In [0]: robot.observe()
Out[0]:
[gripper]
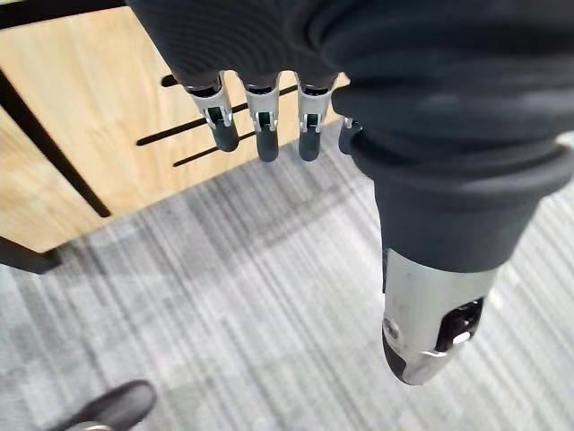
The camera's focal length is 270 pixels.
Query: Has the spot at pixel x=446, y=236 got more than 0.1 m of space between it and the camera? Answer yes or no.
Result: No
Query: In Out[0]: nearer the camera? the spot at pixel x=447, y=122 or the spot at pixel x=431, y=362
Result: The spot at pixel x=447, y=122 is nearer the lens.
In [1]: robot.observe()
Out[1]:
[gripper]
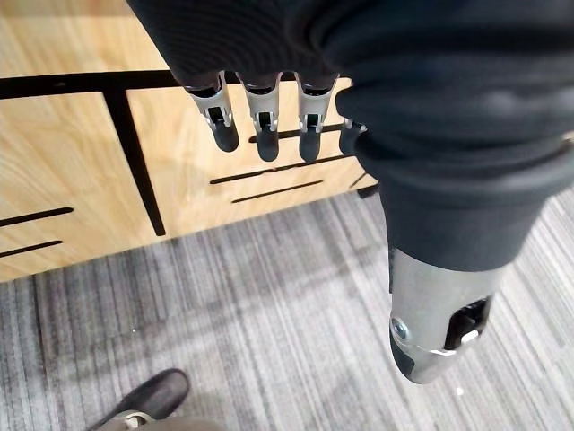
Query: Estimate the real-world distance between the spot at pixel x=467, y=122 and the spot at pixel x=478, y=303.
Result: ~0.053 m
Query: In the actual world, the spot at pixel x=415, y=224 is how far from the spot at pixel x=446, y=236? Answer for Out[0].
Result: I get 0.007 m.
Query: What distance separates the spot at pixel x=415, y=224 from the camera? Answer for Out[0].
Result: I'd estimate 0.063 m.
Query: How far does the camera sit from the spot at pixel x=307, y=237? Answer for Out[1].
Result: 0.762 m, roughly.
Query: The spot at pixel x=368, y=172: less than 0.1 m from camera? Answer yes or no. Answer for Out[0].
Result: Yes
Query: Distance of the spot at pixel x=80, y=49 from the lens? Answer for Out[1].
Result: The depth is 0.136 m.
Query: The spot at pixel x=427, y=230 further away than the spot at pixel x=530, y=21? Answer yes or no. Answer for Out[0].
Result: Yes
